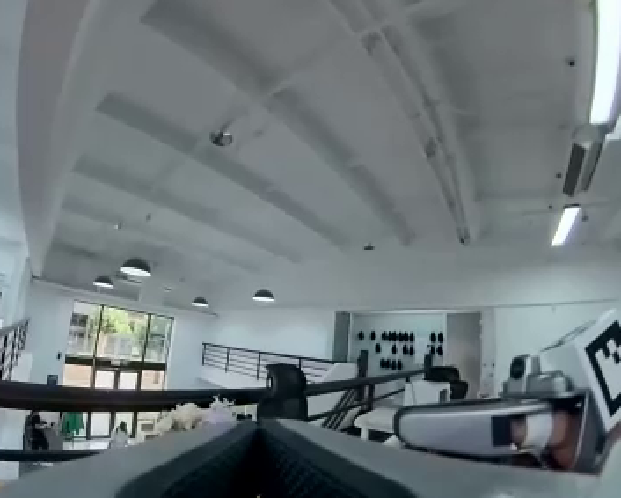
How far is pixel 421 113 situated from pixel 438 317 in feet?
17.662

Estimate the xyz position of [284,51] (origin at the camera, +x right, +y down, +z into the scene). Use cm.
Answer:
(-17.4, -184.2, 225.5)

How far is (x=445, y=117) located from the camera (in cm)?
262.4

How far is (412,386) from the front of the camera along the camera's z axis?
213.3cm

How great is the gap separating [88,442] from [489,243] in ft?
37.285

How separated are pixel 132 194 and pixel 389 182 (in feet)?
14.268

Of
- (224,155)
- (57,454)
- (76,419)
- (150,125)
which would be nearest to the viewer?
(57,454)

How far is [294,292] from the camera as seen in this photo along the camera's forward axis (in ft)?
23.475

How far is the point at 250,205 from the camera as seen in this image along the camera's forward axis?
5.018 m

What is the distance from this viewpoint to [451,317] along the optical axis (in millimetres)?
6507

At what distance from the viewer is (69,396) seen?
1.785 feet

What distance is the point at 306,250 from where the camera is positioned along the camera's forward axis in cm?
703.2

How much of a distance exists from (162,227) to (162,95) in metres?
3.468

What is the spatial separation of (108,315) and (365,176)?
750.2 cm

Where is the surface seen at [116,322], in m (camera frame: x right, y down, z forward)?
(-5.592, 2.029, 6.219)

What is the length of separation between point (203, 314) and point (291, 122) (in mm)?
6329

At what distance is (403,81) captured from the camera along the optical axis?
2.245m

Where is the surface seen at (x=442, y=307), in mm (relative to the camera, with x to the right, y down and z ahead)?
(2768, 1125, 5322)

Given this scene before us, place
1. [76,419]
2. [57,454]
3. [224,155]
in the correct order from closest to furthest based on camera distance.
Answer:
[57,454] → [224,155] → [76,419]

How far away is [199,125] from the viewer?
3.166 meters

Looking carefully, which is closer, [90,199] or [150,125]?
[150,125]

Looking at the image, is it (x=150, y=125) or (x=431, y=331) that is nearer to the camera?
(x=150, y=125)
